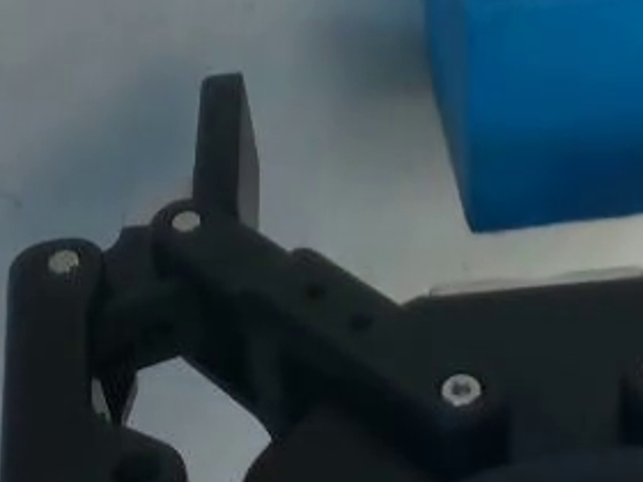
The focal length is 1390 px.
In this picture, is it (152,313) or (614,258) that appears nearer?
(152,313)

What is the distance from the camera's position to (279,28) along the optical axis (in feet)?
0.893

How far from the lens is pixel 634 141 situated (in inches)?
9.13

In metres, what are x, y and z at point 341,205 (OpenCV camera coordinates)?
(0.004, -0.008, 0.308)

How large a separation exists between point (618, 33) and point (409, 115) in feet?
0.258

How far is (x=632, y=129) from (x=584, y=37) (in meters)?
0.021

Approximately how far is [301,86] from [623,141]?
0.076m

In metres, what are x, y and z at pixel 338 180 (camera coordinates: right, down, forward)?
(0.004, -0.013, 0.302)

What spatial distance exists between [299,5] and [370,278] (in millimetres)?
80

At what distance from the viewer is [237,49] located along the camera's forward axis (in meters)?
0.275

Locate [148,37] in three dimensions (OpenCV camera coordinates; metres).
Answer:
(-0.034, -0.039, 0.271)

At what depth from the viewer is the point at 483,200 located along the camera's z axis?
0.239 meters

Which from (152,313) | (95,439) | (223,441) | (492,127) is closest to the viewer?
(95,439)

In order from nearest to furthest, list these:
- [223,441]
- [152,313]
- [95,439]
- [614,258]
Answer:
[95,439] < [152,313] < [614,258] < [223,441]

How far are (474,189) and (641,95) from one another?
3.2 centimetres

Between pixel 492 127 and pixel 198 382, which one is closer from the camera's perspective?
pixel 492 127

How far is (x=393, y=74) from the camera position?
0.926 ft

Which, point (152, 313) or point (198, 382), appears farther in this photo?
point (198, 382)

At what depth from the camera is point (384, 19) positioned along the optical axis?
0.894ft

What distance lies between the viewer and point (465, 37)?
0.715 feet

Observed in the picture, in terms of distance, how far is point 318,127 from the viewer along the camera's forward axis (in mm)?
291

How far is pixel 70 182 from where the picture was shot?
0.972 ft
